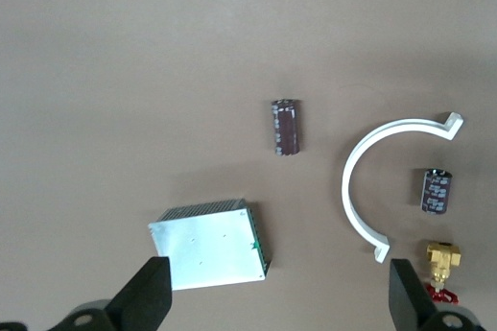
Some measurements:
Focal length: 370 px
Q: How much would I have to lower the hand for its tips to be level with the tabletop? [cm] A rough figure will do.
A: 29 cm.
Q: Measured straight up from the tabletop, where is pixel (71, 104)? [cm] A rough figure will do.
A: 0 cm.
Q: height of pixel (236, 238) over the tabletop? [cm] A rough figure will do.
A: 4 cm.
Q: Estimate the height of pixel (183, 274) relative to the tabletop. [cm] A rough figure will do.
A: 4 cm.
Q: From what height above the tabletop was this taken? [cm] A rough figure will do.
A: 43 cm.
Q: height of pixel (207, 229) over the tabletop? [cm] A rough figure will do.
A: 4 cm.
